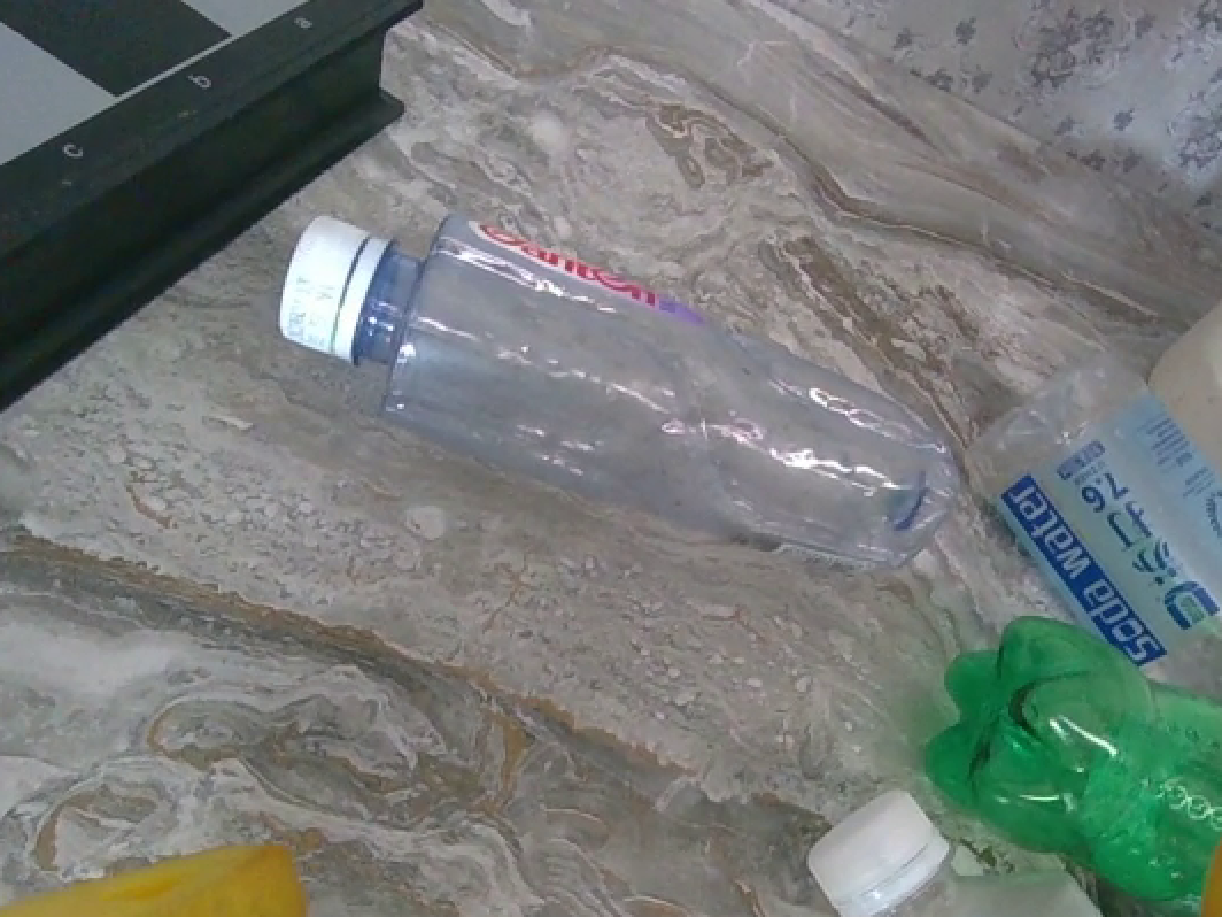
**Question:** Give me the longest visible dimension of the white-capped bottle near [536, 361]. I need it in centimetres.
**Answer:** 18.2 centimeters

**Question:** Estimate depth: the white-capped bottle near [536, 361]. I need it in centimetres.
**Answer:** 21.7 centimeters

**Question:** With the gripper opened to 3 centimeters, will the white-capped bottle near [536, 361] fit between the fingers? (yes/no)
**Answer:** No

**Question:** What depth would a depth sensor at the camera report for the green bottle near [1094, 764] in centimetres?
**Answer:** 22.8 centimeters

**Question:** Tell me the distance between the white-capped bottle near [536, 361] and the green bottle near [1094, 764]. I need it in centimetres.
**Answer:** 17.1 centimeters

